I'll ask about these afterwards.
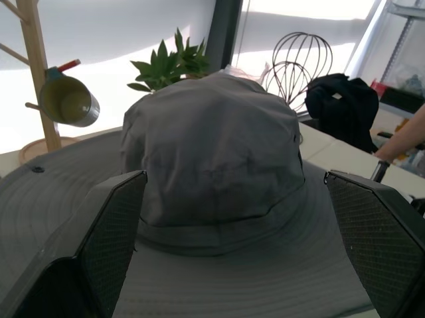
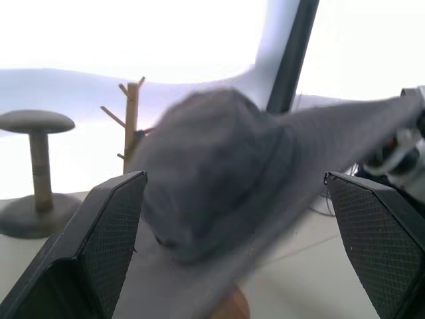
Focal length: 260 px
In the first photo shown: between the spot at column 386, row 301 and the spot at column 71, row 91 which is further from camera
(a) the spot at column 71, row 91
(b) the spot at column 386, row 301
(a)
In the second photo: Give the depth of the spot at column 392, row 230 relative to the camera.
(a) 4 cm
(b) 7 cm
(b)
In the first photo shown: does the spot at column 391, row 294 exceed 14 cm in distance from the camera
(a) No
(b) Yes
(a)
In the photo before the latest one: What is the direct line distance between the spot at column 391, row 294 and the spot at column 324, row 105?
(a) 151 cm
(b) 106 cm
(b)
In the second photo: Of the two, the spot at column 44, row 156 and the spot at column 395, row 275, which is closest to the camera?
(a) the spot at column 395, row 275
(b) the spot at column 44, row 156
(a)
